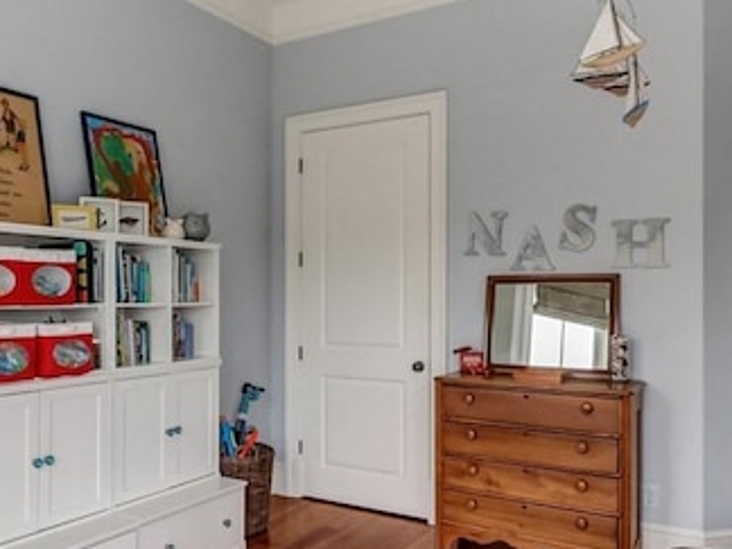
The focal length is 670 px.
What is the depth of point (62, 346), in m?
2.543
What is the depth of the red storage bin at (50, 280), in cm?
256.1
